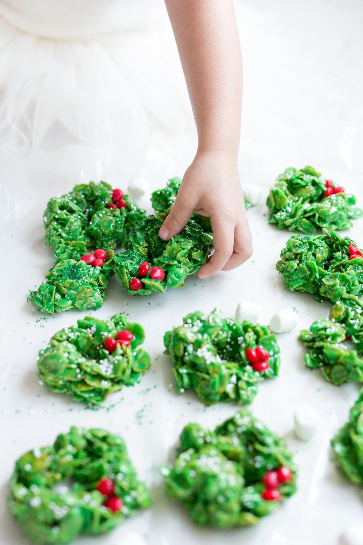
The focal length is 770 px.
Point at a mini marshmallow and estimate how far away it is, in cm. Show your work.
Position in the image: (305, 422)
Endpoints: (305, 405), (305, 440)
Apparent span = 440 - 405 = 35 px
True span: about 1.6 cm
Depth = focal length * true span / apparent span = 770 * 1.6 / 35 = 35.2 cm
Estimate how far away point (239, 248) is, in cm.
41.9
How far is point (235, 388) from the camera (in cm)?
36.4
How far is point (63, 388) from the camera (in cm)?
36.8
